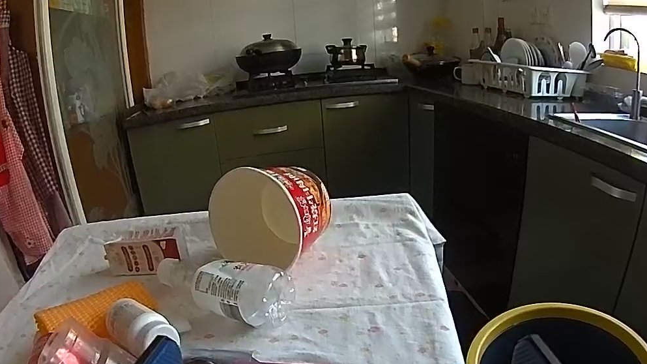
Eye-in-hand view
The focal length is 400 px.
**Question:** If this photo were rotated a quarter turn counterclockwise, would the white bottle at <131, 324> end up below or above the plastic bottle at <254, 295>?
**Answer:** below

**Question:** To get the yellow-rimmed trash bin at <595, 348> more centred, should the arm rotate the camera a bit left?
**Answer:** no

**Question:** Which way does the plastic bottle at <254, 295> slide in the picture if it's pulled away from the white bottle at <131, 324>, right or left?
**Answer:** right

